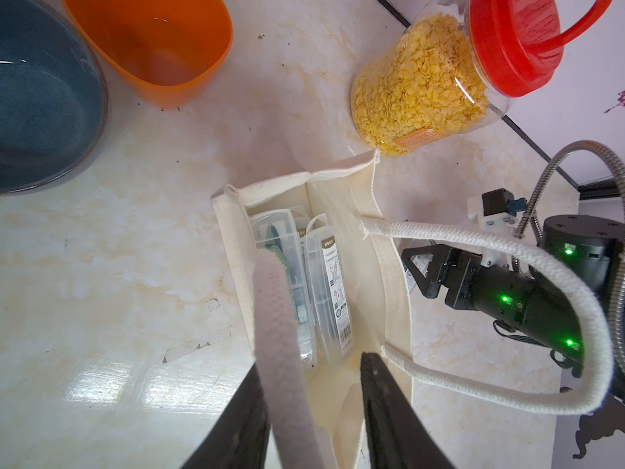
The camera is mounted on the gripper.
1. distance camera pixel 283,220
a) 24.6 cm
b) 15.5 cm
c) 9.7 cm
a
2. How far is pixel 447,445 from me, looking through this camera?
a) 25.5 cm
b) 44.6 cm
b
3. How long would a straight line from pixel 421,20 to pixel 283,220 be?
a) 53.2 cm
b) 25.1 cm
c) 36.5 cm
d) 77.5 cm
b
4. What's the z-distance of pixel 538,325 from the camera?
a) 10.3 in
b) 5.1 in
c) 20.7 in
a
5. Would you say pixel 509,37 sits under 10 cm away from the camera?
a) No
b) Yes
a
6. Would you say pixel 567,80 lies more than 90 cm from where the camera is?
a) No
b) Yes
a
